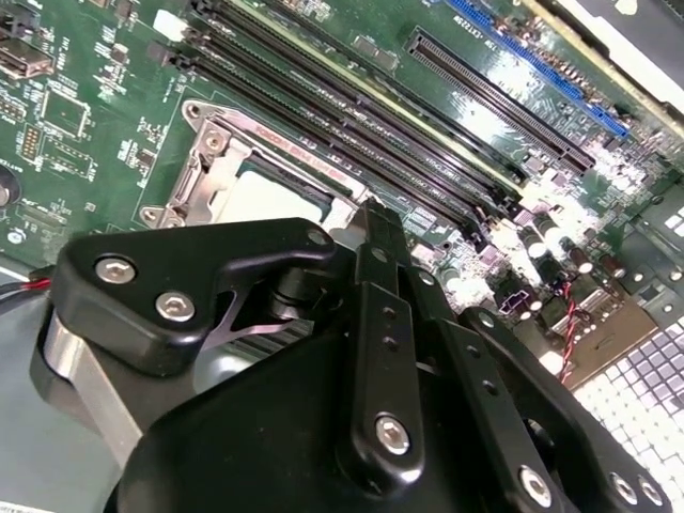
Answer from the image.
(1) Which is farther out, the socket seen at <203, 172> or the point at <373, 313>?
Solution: the socket seen at <203, 172>
